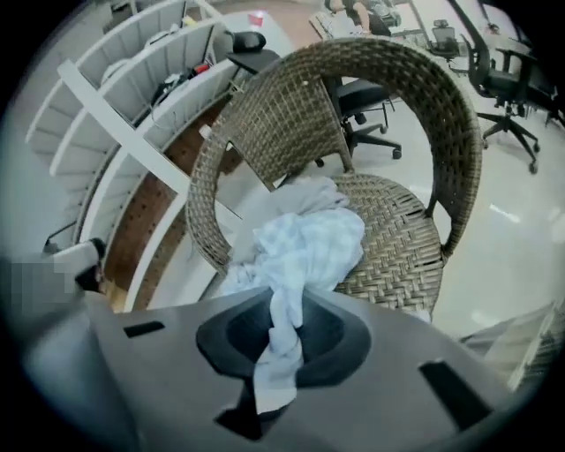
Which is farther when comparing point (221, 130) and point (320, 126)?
point (221, 130)

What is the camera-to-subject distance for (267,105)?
26.2cm

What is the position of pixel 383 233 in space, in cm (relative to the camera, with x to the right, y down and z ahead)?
(14.8, 1.7, 17.6)

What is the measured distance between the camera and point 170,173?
1.813 ft

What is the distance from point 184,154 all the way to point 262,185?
2.806ft

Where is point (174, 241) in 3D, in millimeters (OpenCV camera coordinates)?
(-1157, 197, 1123)

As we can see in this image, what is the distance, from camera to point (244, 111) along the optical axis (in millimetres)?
280

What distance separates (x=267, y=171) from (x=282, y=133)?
0.372 feet

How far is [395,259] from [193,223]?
1.378 feet

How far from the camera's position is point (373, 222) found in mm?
196

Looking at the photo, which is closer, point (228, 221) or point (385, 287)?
point (385, 287)

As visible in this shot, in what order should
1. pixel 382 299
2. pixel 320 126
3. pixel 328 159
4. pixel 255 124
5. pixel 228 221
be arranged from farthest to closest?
pixel 328 159 > pixel 228 221 > pixel 255 124 > pixel 320 126 > pixel 382 299

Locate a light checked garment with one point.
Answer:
(309, 248)

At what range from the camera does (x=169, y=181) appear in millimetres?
556

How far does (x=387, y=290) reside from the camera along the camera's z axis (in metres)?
0.130

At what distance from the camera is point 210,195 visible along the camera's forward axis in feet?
1.129

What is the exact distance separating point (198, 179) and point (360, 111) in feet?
2.518

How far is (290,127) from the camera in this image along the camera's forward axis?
0.934 ft
